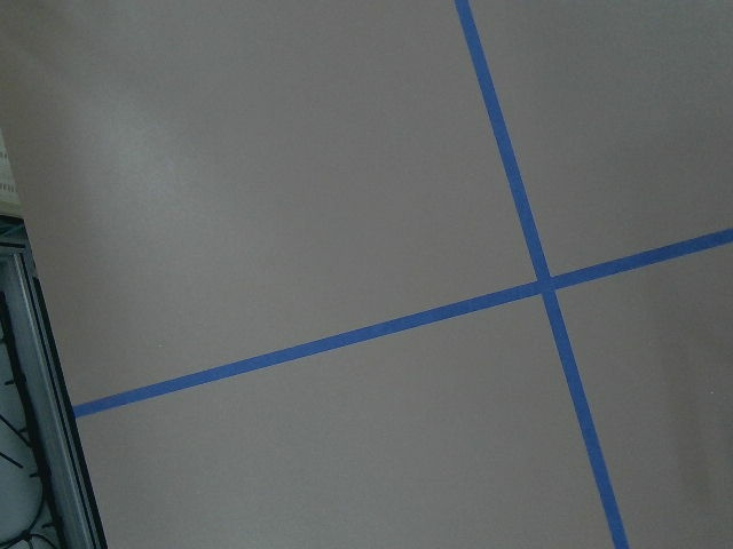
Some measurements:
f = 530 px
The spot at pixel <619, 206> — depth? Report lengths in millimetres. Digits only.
392

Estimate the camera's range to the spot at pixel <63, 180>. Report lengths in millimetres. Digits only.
445

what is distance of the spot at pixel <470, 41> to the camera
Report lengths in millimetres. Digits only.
407

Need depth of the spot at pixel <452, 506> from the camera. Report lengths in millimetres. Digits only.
404

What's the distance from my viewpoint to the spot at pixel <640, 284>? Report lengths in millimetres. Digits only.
390

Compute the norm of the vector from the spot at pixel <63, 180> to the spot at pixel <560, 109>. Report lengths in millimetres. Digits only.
404

